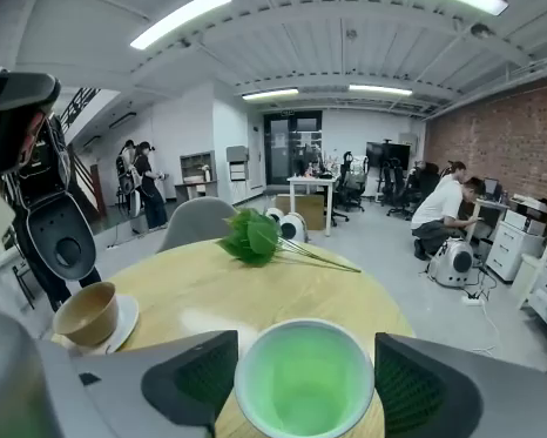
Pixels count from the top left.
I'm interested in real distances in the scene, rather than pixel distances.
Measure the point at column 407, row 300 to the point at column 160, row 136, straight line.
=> Measured in 3D, the distance from the point at column 407, row 300 to the point at column 160, row 136 is 5.52 metres.
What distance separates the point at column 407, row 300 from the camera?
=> Seen from the camera, the point at column 407, row 300 lies at a depth of 1.06 metres.
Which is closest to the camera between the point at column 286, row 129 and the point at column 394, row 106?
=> Of the point at column 394, row 106 and the point at column 286, row 129, the one nearer the lens is the point at column 394, row 106.
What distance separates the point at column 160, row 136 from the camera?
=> From where the picture was taken, the point at column 160, row 136 is about 3.99 metres away.
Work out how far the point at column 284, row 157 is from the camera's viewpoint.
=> Looking through the camera, the point at column 284, row 157 is about 5.53 metres away.
